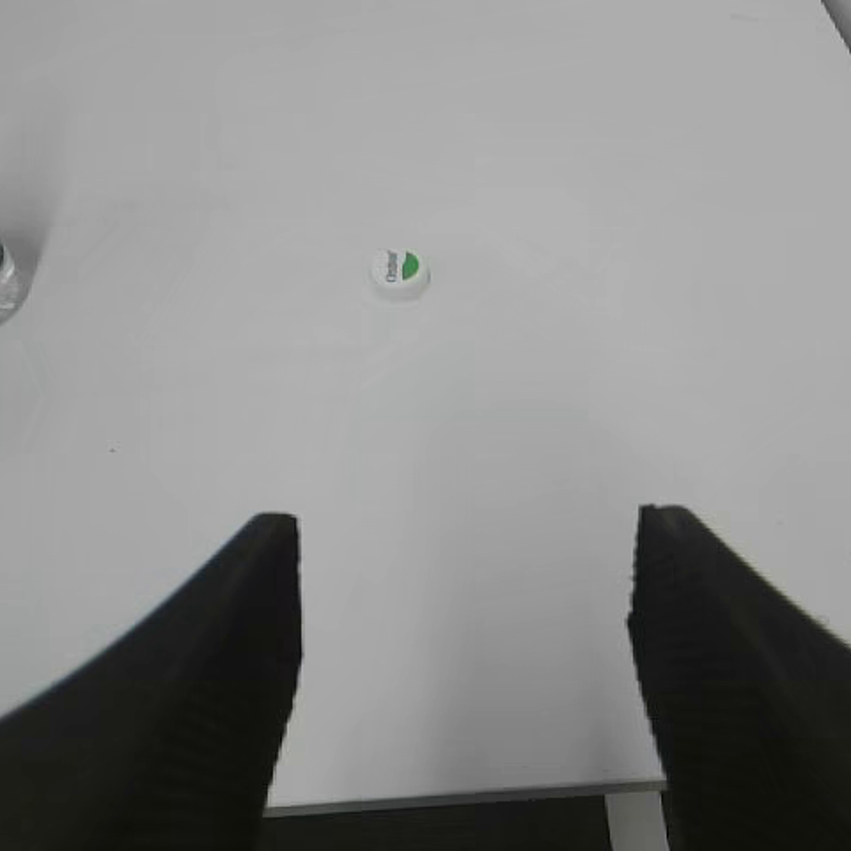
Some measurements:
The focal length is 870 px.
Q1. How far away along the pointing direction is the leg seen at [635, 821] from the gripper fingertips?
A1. Estimated 0.132 metres.

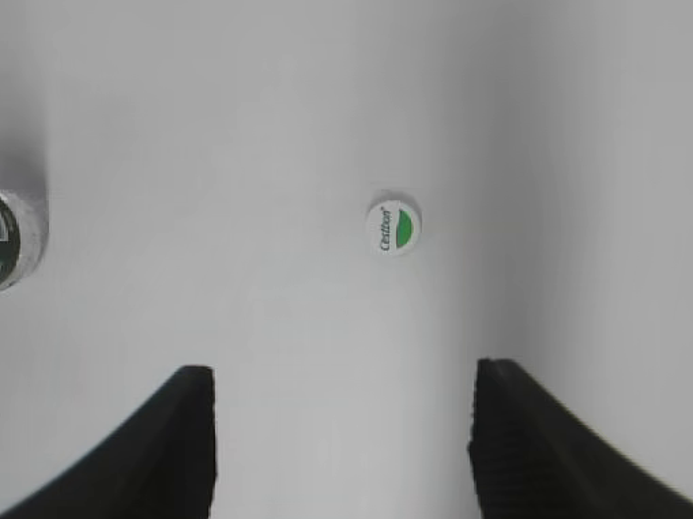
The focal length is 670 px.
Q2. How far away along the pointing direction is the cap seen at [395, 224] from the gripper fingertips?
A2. Estimated 0.243 metres.

